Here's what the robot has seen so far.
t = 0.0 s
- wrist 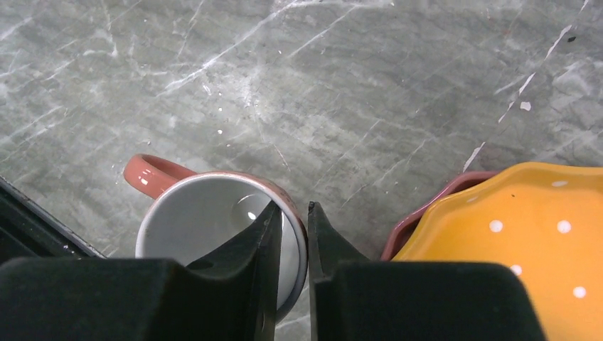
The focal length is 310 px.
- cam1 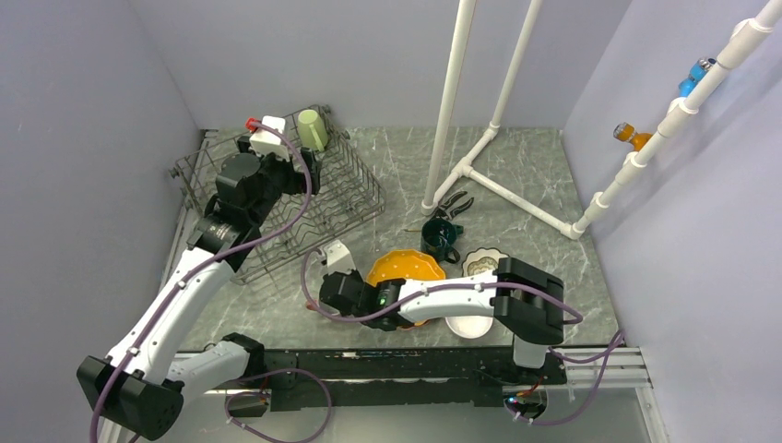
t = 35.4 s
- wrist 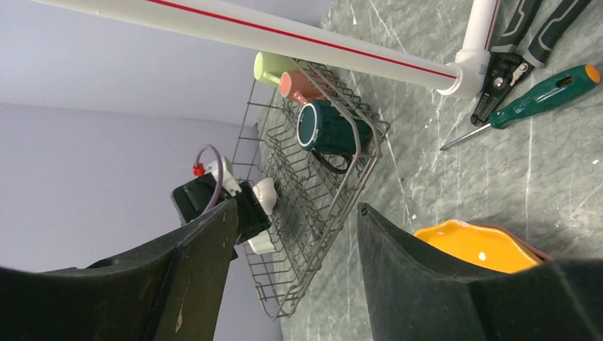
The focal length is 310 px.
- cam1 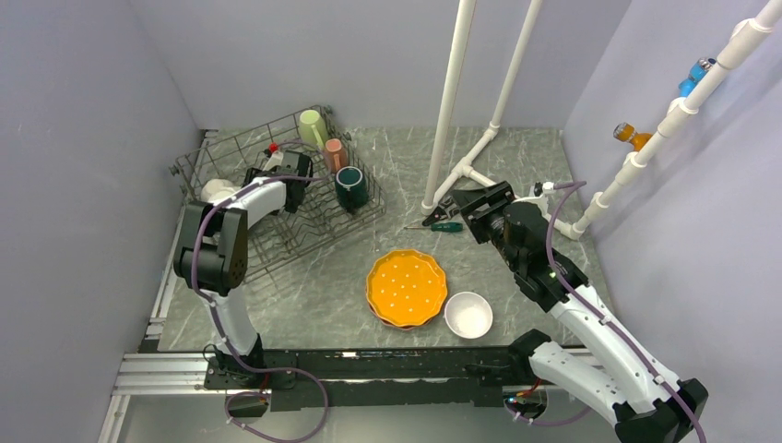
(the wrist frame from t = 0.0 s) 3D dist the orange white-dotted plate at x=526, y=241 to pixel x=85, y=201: 286mm
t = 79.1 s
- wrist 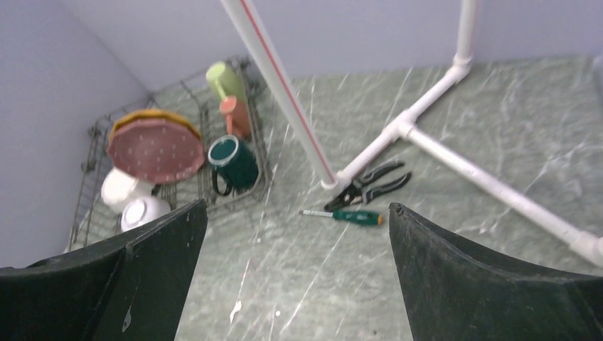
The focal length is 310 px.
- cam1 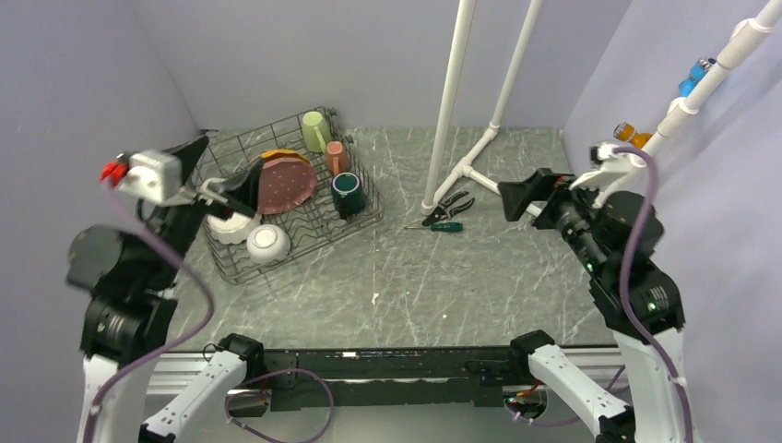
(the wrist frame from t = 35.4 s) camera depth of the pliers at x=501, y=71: 313mm
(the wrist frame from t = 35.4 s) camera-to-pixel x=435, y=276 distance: 61mm
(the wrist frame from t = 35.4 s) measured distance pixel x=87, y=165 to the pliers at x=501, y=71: 883mm
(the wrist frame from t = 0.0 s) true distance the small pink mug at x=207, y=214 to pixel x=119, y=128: 116mm
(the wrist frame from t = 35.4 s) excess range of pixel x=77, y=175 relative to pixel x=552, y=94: 492mm
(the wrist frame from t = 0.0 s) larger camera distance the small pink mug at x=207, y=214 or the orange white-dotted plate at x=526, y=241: The orange white-dotted plate
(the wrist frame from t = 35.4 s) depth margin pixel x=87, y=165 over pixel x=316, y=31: 538mm
